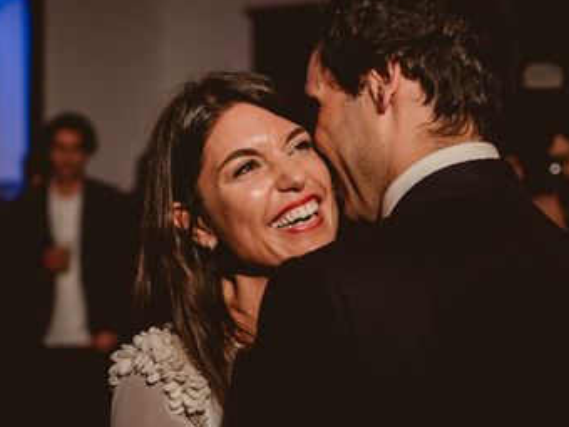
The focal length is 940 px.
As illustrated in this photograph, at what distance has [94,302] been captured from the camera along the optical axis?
184 inches

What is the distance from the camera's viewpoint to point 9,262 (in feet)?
15.0

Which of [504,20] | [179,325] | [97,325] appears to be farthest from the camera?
[97,325]

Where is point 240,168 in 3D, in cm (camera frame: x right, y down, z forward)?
(-8, -8, 160)

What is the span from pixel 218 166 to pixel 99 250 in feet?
10.3

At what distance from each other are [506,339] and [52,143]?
13.0ft

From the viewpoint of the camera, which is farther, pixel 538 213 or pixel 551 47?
pixel 551 47

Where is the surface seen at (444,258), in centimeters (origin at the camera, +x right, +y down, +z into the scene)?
(18, 5, 104)

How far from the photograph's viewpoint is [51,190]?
15.5ft

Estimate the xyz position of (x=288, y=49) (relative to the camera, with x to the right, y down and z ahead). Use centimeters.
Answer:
(2, -112, 651)

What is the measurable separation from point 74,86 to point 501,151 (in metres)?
5.62

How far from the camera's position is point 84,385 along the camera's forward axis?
15.9 feet

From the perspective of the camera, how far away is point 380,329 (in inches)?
39.3

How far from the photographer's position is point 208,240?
1.69 m

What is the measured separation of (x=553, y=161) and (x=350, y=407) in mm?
2543

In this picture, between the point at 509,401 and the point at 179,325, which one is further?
the point at 179,325

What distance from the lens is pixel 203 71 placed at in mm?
6938

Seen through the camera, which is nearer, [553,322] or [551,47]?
[553,322]

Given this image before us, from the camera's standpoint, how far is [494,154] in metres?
1.21

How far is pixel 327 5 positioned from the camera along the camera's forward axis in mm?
1337

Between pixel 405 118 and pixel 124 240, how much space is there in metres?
3.61

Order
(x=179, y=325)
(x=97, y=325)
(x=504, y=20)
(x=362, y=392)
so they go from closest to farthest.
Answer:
(x=362, y=392) → (x=504, y=20) → (x=179, y=325) → (x=97, y=325)

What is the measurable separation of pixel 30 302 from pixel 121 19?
3.02m
